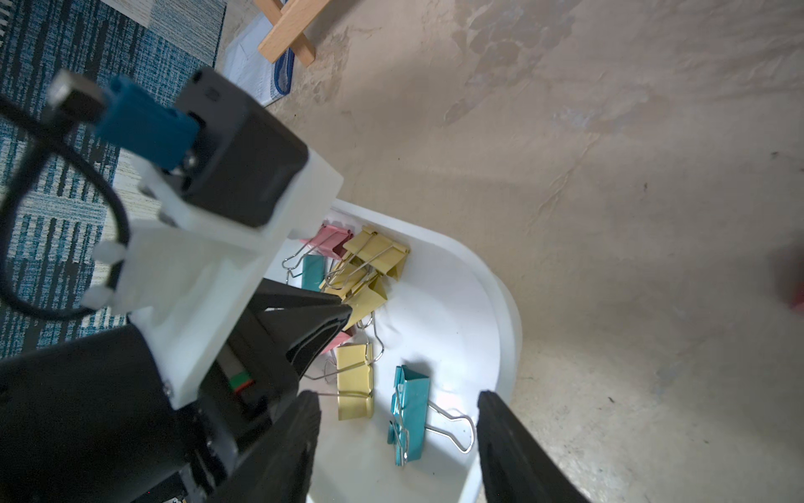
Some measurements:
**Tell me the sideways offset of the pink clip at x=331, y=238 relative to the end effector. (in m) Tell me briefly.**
Roughly 0.062 m left for the pink clip at x=331, y=238.

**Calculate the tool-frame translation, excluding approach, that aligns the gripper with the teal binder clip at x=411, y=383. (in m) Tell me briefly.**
The gripper should go 0.009 m right and 0.073 m down.

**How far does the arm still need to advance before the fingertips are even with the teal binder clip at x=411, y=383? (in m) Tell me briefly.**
Around 0.070 m to go.

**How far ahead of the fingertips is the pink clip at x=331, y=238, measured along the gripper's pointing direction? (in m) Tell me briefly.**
Looks like 0.172 m.

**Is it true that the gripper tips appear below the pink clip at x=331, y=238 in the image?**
Yes.

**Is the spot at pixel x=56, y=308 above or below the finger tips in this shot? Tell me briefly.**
The spot at pixel x=56, y=308 appears above the finger tips in the shot.

